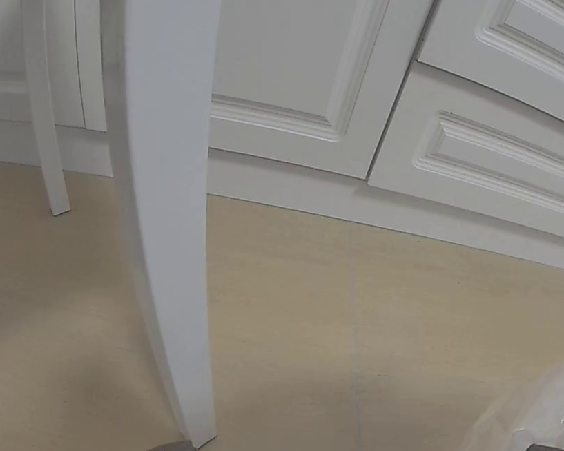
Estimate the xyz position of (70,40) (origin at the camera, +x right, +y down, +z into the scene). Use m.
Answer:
(-0.268, -0.231, 0.405)

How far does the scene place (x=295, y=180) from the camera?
0.519 metres

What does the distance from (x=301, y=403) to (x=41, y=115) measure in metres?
0.432

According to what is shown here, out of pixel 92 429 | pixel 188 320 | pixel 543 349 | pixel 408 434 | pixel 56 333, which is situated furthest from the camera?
pixel 543 349

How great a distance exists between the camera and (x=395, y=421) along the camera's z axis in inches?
12.70

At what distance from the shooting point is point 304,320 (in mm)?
409

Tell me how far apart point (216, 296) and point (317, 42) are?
31.0cm

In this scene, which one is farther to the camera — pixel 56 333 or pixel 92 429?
pixel 56 333

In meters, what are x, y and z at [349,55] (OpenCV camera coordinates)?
(0.071, -0.196, 0.389)

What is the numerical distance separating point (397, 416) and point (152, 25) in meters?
0.378

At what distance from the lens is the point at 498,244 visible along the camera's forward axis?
21.58 inches

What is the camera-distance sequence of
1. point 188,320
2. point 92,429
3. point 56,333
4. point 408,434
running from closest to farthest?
point 188,320 → point 92,429 → point 408,434 → point 56,333

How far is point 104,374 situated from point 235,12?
1.304 ft

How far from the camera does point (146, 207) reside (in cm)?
11.1

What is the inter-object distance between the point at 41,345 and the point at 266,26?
0.412 metres

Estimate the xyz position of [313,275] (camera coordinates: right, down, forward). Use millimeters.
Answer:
(40, 64, 463)

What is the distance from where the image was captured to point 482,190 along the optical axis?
471mm

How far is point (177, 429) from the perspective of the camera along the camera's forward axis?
0.296m

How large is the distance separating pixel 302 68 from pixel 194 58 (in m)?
0.351

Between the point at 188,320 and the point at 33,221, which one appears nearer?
the point at 188,320

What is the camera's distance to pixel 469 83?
38.0 centimetres

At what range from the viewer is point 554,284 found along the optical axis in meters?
0.528

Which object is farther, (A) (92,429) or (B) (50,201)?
(B) (50,201)
